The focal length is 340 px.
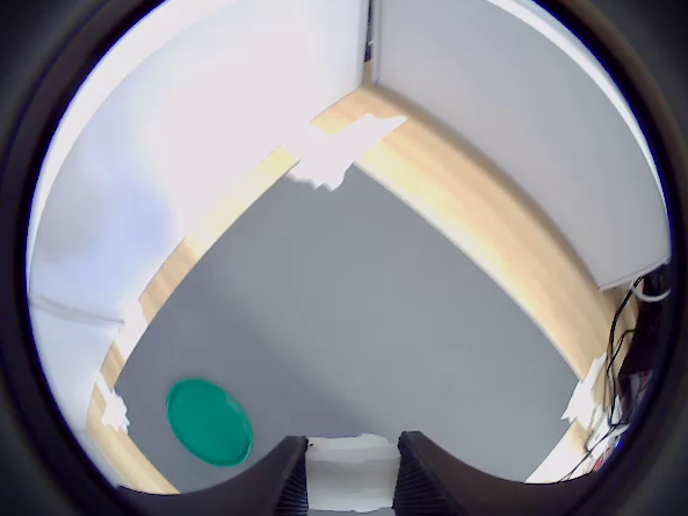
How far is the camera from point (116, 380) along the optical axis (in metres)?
0.22

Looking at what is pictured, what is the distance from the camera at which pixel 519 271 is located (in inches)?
9.57

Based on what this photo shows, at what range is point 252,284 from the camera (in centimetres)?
24.6

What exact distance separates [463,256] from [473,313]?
0.152ft

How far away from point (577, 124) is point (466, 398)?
231 millimetres

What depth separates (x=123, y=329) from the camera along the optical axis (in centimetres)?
23.6

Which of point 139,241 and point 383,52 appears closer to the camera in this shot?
point 139,241

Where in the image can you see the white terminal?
(348, 472)

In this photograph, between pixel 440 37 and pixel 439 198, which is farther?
pixel 439 198

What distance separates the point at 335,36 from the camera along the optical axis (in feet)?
0.66

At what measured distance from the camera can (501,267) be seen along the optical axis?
0.803ft

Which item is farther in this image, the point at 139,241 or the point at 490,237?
the point at 490,237

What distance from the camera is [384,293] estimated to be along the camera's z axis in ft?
0.79

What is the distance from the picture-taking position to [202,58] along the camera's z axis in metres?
0.13

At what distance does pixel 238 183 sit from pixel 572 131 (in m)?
0.29

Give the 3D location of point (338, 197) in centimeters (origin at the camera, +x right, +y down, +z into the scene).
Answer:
(-0.5, -4.8, 26.3)

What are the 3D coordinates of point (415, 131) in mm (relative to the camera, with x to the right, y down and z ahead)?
(67, -119, 281)

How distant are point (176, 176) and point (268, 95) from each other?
92mm
